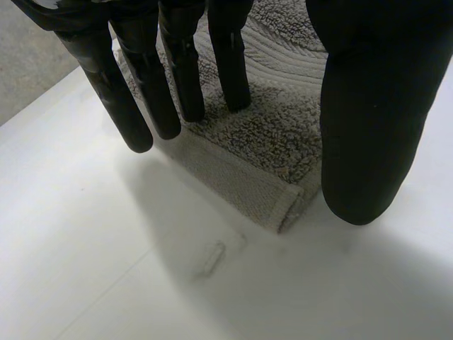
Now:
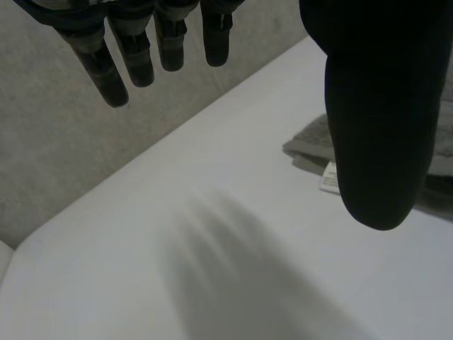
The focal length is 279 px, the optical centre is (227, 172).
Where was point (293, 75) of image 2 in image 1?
out of view
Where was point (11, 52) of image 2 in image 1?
out of view
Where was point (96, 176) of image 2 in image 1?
[32, 89]
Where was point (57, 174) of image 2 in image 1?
out of view
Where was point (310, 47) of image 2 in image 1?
out of view
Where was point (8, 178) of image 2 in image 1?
out of view
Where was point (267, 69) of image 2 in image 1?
out of view
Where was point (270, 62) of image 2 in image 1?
out of view
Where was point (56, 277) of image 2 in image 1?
out of view
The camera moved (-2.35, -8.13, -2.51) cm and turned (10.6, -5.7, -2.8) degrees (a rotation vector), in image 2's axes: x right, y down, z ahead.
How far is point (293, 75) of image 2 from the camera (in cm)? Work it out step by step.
In image 1: out of view, so can't triangulate
Depth by eye ~ 60.9 cm
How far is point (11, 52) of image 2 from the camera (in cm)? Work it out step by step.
In image 1: out of view, so can't triangulate
Depth by eye ~ 48.2 cm
